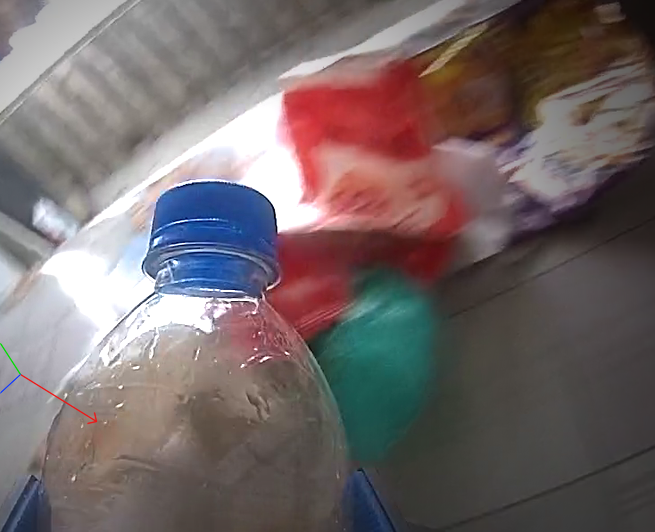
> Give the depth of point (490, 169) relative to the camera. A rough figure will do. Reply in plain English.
About 29 cm from the camera.
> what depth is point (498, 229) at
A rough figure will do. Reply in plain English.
The camera is 28 cm from point (498, 229).
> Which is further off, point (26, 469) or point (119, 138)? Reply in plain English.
Point (119, 138) is deeper.
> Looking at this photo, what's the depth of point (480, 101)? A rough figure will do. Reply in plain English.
Maybe 33 cm.
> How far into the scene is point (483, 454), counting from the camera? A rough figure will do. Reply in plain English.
Point (483, 454) sits about 21 cm away.
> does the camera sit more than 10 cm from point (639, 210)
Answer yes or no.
Yes.
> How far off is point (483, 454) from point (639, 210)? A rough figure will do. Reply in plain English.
They're about 15 cm apart.
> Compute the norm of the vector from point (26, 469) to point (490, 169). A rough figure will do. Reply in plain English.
Around 37 cm.
